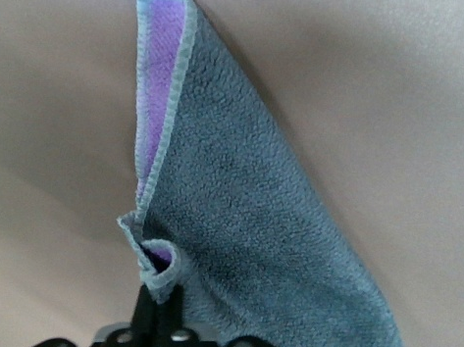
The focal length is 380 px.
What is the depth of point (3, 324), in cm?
26.2
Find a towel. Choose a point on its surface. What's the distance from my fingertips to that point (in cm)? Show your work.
Where the fingertips would meet: at (162, 304), depth ≈ 16.4 cm
Towel: at (230, 223), depth ≈ 16.5 cm
Forward = object depth − fingertip depth = 16.5 − 16.4 = 0.1 cm
Right of the fingertips ≈ 2.9 cm
Down from the fingertips ≈ -3.5 cm
Total distance = √(forward² + right² + down²) = √(0.1² + 2.9² + (-3.5)²) = 4.5 cm
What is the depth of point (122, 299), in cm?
21.8
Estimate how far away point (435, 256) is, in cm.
15.6
